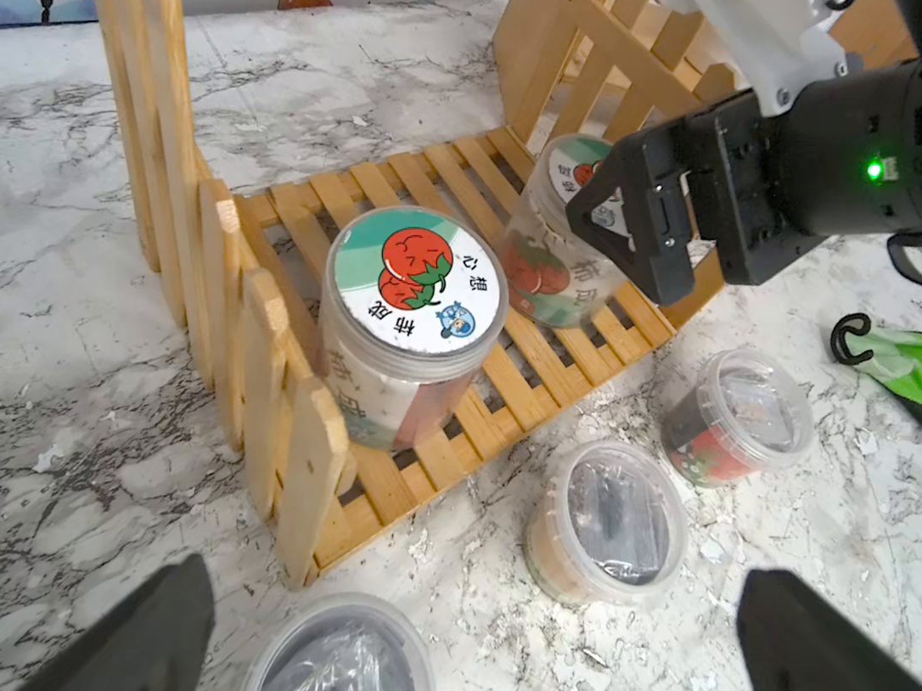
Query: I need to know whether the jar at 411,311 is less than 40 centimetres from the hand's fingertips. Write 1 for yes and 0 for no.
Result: 1
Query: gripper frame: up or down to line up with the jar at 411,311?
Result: down
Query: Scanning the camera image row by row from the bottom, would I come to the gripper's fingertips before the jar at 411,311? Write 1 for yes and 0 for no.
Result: 1
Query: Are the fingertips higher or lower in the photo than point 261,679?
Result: higher
